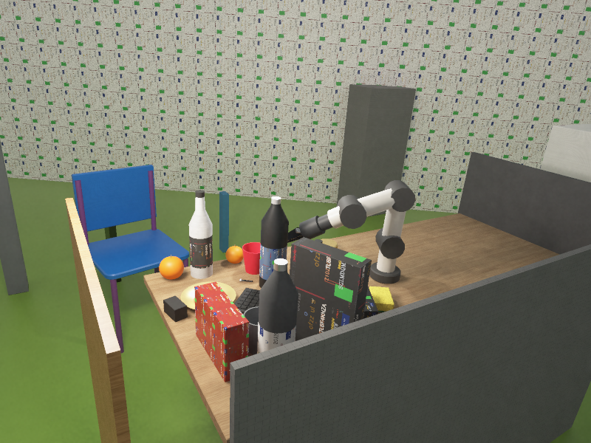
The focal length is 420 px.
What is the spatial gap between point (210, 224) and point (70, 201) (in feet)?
1.350

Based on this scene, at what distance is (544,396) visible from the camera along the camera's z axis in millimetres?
1571

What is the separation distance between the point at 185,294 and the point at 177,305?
103 millimetres

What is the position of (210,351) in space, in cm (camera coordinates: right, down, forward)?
(-21.3, 32.8, 105.6)

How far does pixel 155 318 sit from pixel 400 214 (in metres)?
1.670

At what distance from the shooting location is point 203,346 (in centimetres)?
110.6

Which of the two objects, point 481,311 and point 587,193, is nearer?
point 481,311

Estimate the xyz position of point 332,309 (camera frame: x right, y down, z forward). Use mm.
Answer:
(91, 221, 1051)

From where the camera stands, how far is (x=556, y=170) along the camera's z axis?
2.390m

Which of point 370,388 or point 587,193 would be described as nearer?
point 370,388

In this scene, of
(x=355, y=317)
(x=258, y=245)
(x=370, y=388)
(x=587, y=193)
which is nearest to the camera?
(x=370, y=388)

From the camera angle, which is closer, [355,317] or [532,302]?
[355,317]

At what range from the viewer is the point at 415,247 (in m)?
1.786

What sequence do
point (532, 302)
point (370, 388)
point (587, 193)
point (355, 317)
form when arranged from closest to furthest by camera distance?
point (370, 388)
point (355, 317)
point (532, 302)
point (587, 193)

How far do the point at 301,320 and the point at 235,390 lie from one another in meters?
0.408

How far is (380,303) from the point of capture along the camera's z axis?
4.266ft

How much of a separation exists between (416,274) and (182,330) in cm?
86.6

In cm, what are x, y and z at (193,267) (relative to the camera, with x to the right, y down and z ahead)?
(-34.3, 15.6, 142.2)

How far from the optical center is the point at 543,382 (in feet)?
4.952

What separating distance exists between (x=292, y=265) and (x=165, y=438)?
1.119 meters

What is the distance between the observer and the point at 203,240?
1382 mm

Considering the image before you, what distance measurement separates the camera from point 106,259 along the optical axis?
2119 millimetres

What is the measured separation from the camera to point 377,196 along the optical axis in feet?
4.463
